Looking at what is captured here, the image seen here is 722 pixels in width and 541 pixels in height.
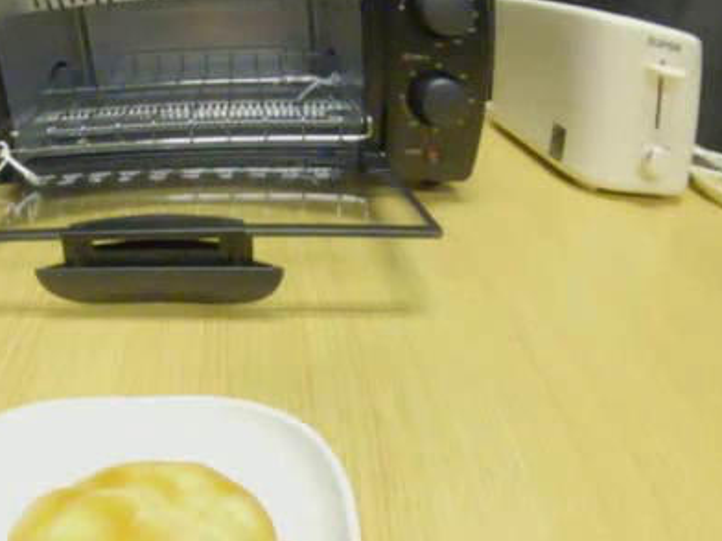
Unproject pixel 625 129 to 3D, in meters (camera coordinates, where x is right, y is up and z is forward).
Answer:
(0.213, 0.125, 0.421)

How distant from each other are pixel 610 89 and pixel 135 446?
418 millimetres

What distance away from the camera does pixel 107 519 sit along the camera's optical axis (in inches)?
4.26

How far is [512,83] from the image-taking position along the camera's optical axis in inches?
21.10

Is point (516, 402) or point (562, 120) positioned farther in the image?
point (562, 120)

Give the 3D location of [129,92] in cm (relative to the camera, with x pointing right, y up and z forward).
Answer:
(-20.1, 19.6, 51.3)

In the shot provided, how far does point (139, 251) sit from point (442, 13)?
0.761ft

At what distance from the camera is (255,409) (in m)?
0.193

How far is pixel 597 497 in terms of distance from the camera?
190 mm

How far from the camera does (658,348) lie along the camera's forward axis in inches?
10.91

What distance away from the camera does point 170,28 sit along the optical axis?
50.6 centimetres

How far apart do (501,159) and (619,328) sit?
0.257 metres

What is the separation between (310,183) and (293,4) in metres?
0.243

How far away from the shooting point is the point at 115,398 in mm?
205

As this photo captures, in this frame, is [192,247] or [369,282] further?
[369,282]

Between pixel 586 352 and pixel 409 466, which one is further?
pixel 586 352

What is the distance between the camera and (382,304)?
283 mm
